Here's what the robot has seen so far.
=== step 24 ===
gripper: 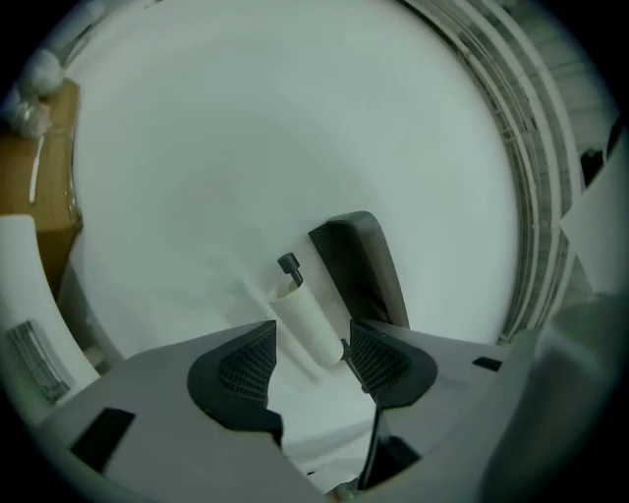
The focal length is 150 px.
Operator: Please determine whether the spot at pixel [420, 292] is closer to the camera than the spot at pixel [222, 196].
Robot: No.
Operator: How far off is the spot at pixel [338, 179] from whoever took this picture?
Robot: 20.1 cm.
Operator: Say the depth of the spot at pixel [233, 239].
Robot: 18.2 cm.
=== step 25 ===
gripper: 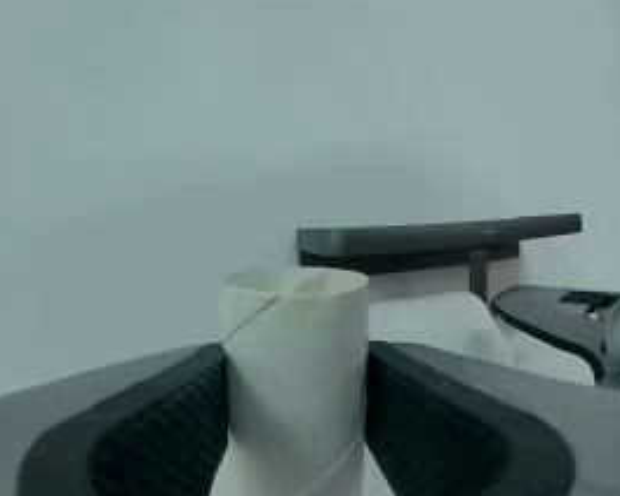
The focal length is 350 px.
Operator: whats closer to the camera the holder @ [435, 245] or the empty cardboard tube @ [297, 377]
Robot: The empty cardboard tube.
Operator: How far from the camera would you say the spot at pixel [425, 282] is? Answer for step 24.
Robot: 27.2 cm.
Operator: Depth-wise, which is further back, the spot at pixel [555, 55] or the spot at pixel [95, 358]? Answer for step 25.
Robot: The spot at pixel [555, 55].
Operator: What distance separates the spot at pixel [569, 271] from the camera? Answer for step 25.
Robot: 43.4 cm.
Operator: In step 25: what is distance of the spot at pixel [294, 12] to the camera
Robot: 34.3 cm.
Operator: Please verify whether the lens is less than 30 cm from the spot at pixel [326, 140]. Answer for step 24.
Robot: Yes.
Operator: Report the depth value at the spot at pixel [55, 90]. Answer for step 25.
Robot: 27.8 cm.
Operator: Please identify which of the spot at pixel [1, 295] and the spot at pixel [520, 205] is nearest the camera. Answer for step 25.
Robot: The spot at pixel [1, 295].
